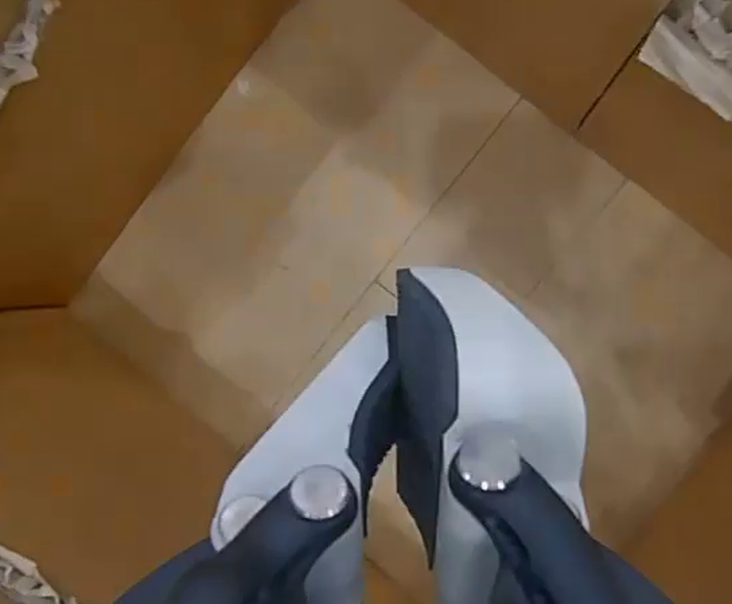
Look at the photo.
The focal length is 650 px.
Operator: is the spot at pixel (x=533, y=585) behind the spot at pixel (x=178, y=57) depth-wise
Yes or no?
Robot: No.
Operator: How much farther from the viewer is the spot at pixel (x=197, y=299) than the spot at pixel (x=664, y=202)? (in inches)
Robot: Roughly 1.8 inches.
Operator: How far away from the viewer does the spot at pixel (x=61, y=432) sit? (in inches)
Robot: Roughly 10.1 inches.
